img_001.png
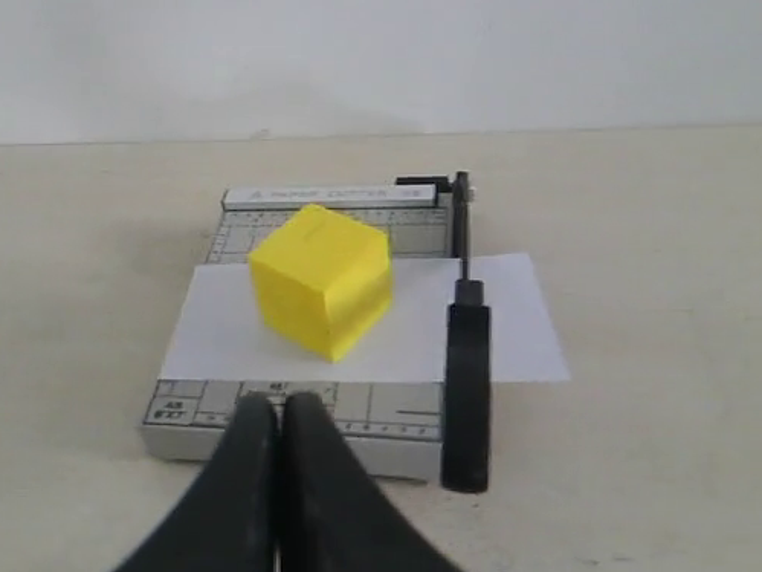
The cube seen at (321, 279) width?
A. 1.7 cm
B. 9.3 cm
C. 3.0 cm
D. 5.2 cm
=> B.
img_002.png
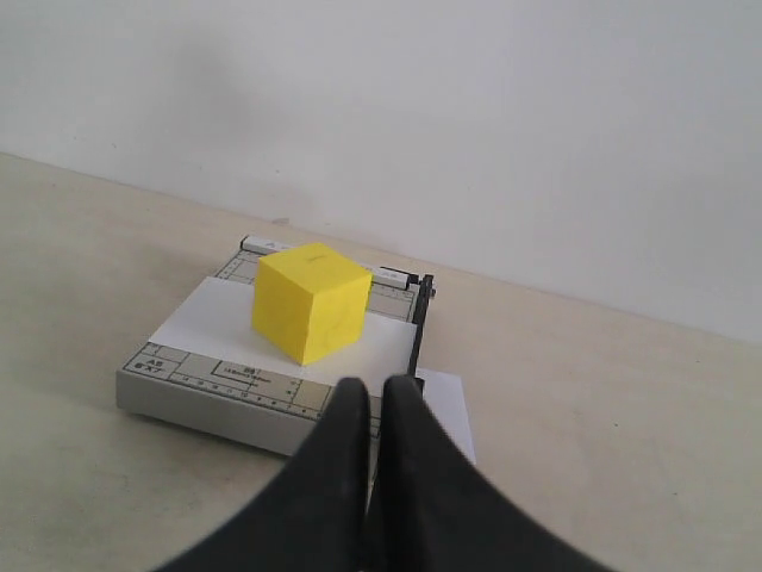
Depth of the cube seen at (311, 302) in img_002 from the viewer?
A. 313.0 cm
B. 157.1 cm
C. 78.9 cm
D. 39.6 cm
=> D.
